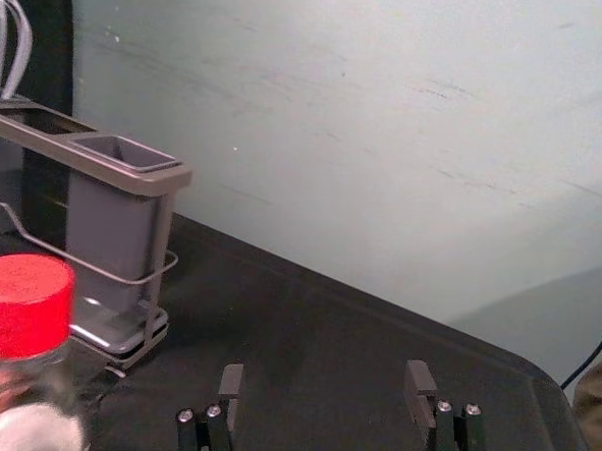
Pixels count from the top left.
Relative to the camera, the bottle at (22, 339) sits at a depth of 12.1cm.
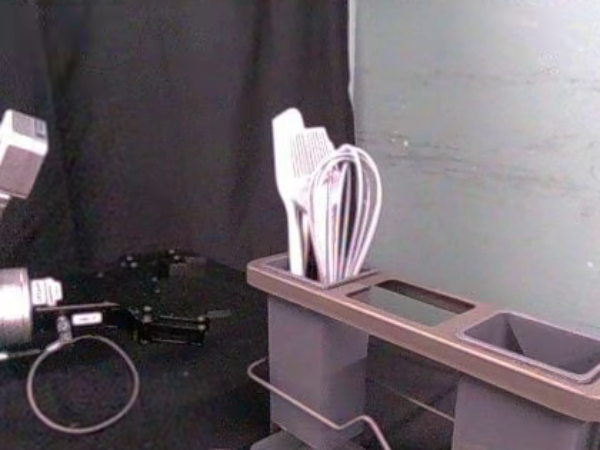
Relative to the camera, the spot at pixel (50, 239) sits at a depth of 84.1cm.
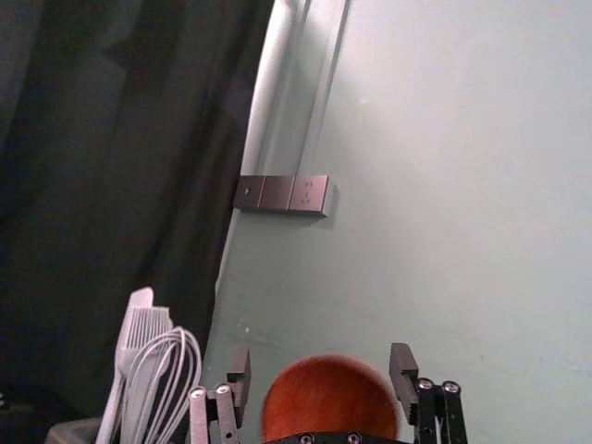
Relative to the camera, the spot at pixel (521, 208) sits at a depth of 63.8cm.
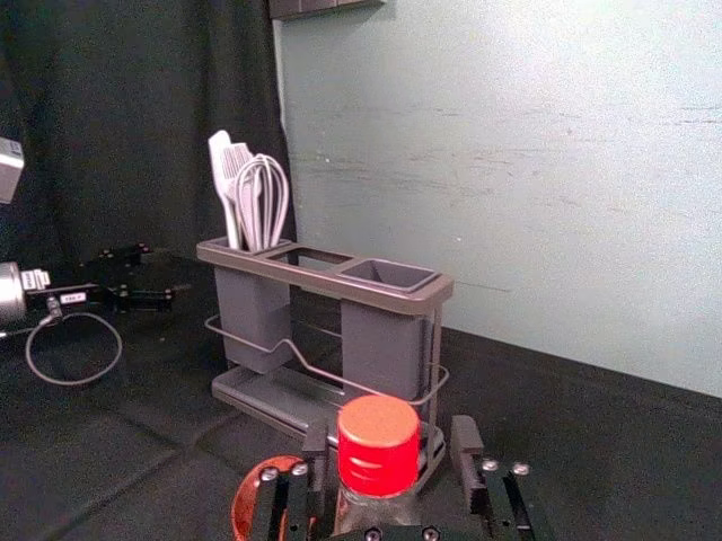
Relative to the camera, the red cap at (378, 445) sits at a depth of 14.5cm.
